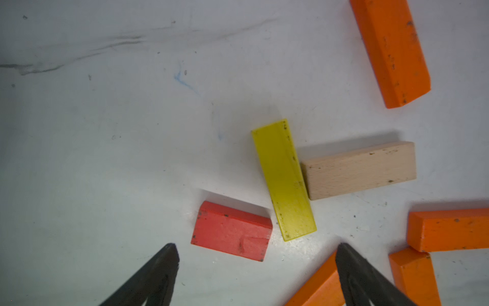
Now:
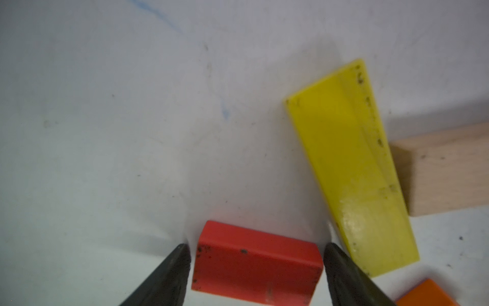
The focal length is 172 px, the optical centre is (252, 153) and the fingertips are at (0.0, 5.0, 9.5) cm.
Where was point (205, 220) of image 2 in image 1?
[203, 200]
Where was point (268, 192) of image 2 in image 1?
[242, 183]
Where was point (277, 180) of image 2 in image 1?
[247, 176]
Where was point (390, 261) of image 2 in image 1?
[300, 228]
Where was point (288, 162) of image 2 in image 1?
[253, 166]
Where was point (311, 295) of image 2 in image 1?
[266, 248]
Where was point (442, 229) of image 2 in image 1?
[343, 210]
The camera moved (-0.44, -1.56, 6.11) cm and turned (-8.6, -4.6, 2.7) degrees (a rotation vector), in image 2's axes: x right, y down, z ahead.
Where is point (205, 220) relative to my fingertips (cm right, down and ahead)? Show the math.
In image 1: (203, 200)
Lens distortion: small
Without the rotation = (203, 200) rotated by (8.6, 4.6, -2.7) degrees = (220, 174)
Parallax in y = 174 − 220 = -46 px
Pixels from centre = 174 − 153 = 21 px
Depth = (focal length × move down − pixels from centre × move ahead) / parallax = (172 × (-1.56) − 21 × 6.11) / (-46) = (-268.32 − 128.31) / (-46) = -396.63 / (-46) = 8.6 cm
Right of the camera ≈ -2.4 cm
Down from the camera ≈ 3.2 cm
Offset = (right, down, depth) − fingertips = (-2.4, 3.2, 8.6) − (0.0, 5.0, 9.5) = (-2.4, -1.8, -0.9) cm
Is that point where the fingertips would close? no
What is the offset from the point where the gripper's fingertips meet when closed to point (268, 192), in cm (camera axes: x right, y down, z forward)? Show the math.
In image 1: (242, 183)
Lens distortion: small
Without the rotation = (242, 183) rotated by (8.6, 4.6, -2.7) degrees = (257, 157)
Parallax in y = 157 − 192 = -35 px
Pixels from centre = 157 − 153 = 4 px
Depth = (focal length × move down − pixels from centre × move ahead) / parallax = (172 × (-1.56) − 4 × 6.11) / (-35) = (-268.32 − 24.44) / (-35) = -292.76 / (-35) = 8.4 cm
Right of the camera = (x − centre x) × depth / focal length = (268 − 252) × 8.4 / 172 = 0.8 cm
Down from the camera = (y − centre y) × depth / focal length = (192 − 153) × 8.4 / 172 = 1.9 cm
Offset = (right, down, depth) − fingertips = (0.8, 1.9, 8.4) − (0.0, 5.0, 9.5) = (0.8, -3.1, -1.1) cm
Is that point where the fingertips would close? no
